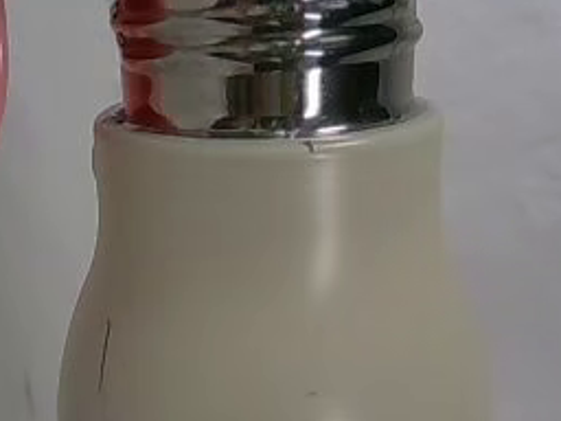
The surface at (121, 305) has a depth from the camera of twelve centimetres.
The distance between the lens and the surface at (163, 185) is twelve centimetres.
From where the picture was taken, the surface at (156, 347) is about twelve centimetres away.
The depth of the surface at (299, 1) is eleven centimetres.
